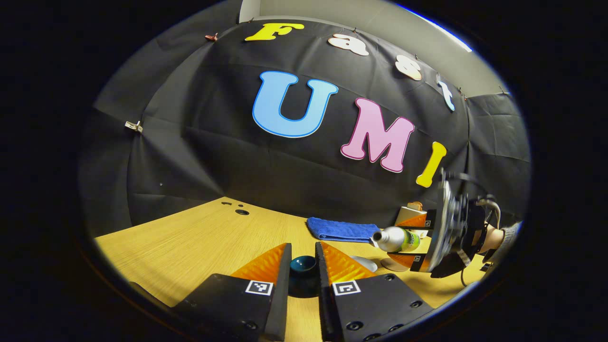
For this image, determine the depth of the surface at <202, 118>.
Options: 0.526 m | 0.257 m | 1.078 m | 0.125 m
0.526 m
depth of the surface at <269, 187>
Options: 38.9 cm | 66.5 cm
66.5 cm
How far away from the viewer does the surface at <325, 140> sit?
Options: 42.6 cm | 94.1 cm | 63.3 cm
63.3 cm
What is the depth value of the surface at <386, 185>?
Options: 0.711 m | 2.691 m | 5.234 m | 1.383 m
0.711 m
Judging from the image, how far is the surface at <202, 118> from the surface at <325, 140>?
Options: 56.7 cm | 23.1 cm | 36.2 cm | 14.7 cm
56.7 cm
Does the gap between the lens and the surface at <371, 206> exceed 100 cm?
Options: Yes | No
No
